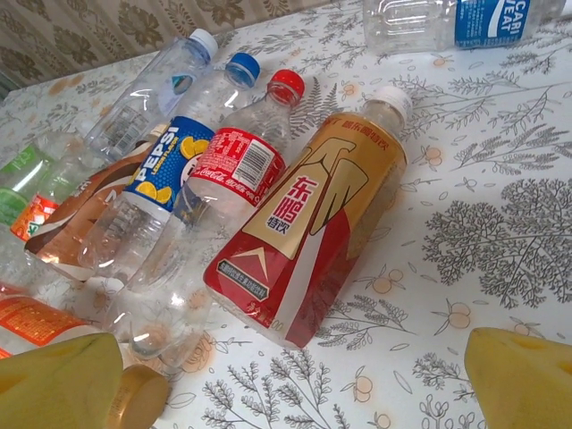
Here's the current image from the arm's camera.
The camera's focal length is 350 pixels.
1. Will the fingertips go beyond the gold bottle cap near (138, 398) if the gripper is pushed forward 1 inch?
no
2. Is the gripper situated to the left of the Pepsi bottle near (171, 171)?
no
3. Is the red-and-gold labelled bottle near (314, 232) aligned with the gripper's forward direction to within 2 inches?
yes
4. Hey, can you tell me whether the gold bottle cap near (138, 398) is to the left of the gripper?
yes
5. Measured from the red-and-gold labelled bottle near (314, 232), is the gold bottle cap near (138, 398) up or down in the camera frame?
down
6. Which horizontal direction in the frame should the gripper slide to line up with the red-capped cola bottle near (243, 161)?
left
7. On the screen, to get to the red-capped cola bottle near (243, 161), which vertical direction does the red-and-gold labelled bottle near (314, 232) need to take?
up
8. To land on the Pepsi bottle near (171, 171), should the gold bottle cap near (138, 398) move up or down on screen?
up
